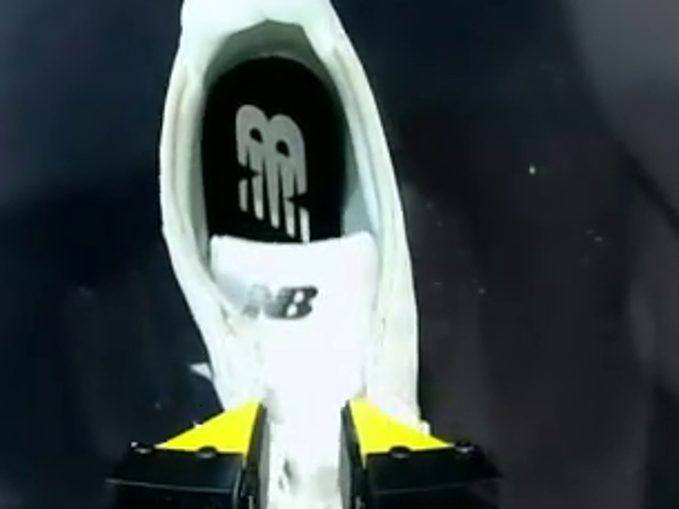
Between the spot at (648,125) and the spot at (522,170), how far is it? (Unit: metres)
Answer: 0.105 m
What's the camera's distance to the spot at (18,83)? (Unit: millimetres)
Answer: 234 mm
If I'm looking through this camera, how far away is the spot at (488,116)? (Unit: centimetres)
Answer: 24.5 cm
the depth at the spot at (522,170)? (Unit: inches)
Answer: 9.7 in
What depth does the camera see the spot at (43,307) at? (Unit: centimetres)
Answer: 23.6 cm
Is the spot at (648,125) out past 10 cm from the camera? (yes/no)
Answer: yes
